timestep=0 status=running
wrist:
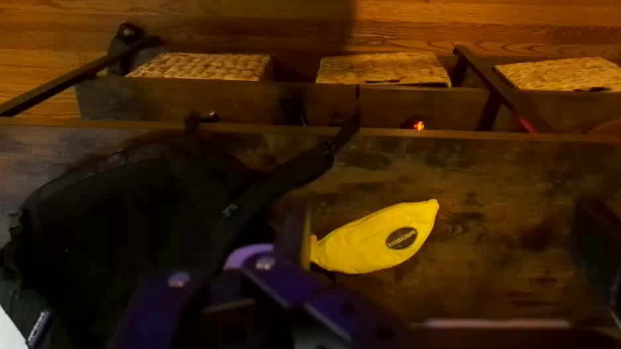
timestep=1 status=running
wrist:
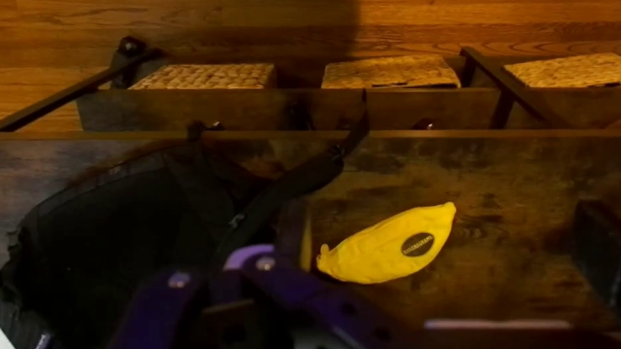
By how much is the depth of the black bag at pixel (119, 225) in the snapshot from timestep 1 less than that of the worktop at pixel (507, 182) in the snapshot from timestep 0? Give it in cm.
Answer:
9.7 centimeters.
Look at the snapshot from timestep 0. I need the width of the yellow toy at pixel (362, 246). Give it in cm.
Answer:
8.7 centimeters.
